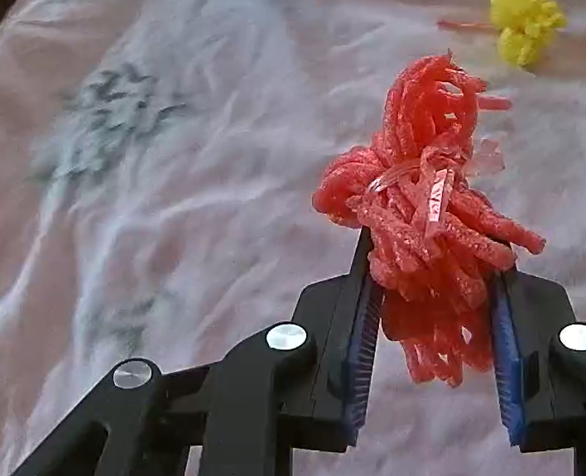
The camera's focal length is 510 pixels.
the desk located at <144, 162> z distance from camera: 27.1 cm
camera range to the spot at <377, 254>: 10.0 cm
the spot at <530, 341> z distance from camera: 7.9 cm
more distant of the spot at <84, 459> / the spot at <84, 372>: The spot at <84, 372>
